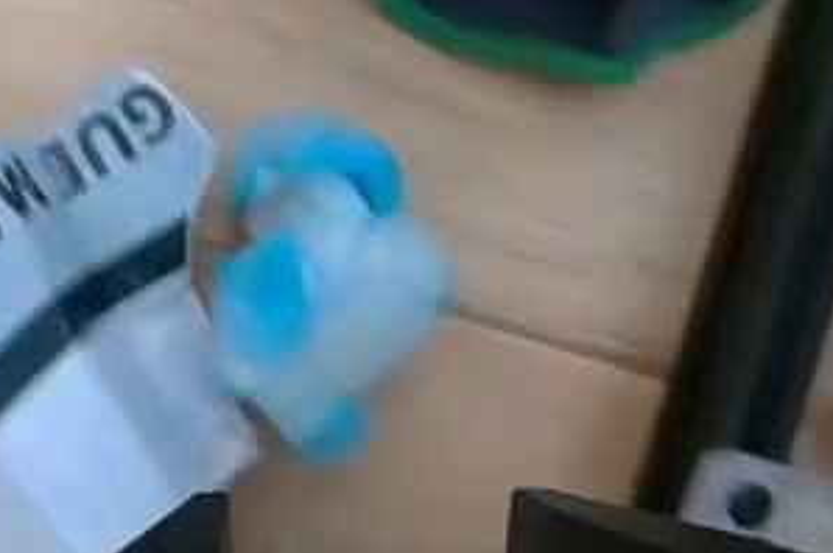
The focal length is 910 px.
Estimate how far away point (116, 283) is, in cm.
16.5
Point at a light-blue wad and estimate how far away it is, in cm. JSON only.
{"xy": [322, 291], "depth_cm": 16.1}
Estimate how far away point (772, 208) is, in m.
0.19
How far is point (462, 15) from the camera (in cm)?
17.9
